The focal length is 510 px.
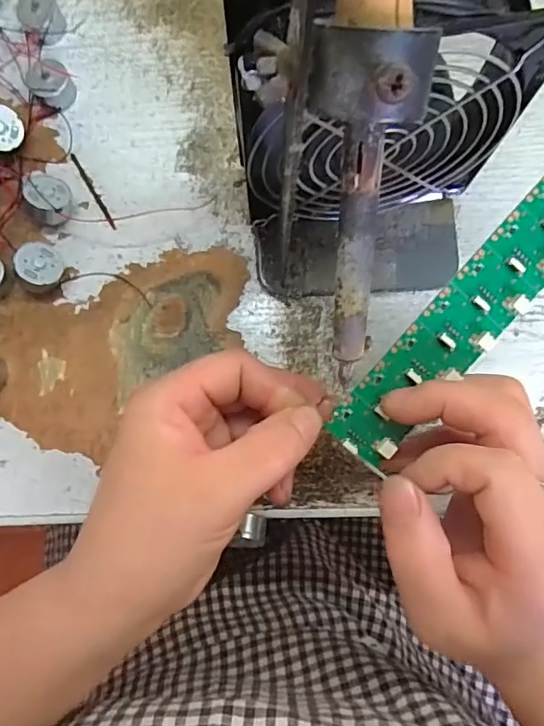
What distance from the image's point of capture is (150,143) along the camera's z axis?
0.30 metres

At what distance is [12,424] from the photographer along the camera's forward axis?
26.9cm

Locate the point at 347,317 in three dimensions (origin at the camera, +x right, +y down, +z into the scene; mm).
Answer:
(26, -16, 179)

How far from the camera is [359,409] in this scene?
0.21m

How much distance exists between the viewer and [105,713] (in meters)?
0.23

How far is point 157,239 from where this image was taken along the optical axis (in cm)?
28.7

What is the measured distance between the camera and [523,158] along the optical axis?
29.5 centimetres

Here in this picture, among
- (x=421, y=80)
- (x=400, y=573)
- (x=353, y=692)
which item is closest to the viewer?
(x=421, y=80)

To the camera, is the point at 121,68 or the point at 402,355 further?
the point at 121,68

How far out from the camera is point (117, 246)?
0.29 meters

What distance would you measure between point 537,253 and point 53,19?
29.8 cm

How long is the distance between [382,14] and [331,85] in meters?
0.02

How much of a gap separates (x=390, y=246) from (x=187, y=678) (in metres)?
0.28

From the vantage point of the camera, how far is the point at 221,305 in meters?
0.28

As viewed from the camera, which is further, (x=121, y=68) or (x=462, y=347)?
(x=121, y=68)

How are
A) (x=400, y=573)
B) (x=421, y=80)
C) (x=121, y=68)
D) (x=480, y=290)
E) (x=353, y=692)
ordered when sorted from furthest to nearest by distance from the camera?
(x=121, y=68) > (x=353, y=692) > (x=480, y=290) > (x=400, y=573) > (x=421, y=80)

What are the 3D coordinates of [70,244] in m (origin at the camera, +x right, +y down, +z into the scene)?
(-0.113, -0.066, 0.287)

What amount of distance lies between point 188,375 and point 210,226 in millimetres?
125

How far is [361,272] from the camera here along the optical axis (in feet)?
0.56

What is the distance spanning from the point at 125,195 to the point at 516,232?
0.20 metres

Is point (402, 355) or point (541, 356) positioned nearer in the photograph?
point (402, 355)

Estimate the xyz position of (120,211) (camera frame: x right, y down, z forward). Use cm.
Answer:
(-8.6, -8.5, 29.0)
